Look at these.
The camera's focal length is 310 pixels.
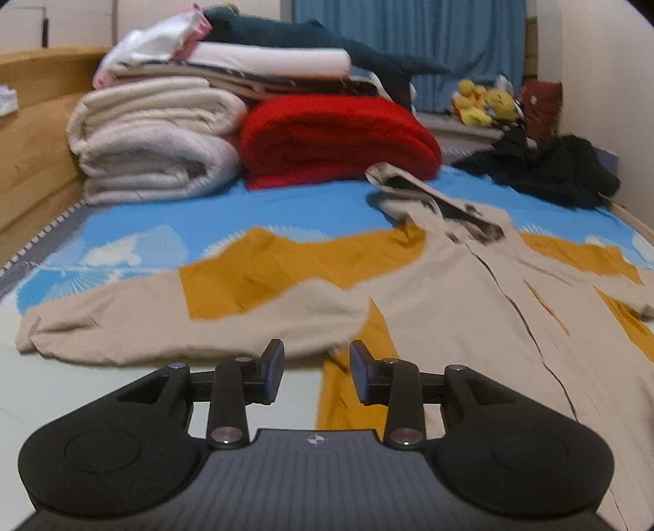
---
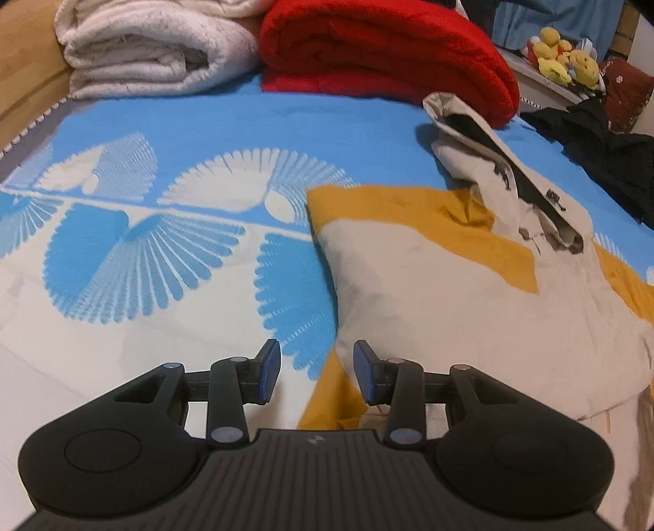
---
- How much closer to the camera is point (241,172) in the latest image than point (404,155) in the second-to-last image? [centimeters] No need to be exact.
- 38 centimeters
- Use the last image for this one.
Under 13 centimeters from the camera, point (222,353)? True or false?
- false
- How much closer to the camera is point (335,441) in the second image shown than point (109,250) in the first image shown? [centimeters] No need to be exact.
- 48 centimeters
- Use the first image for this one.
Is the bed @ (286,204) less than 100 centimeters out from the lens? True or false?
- true
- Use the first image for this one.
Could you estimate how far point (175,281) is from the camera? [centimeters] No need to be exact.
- roughly 41 centimeters
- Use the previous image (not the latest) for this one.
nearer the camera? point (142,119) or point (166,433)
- point (166,433)
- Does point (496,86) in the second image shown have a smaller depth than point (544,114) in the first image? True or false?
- true
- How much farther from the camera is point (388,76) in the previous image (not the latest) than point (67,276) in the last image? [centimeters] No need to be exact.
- 56 centimeters
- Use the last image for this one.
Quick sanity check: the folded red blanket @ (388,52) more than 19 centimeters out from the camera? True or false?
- true
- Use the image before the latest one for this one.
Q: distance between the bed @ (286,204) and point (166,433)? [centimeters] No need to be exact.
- roughly 67 centimeters
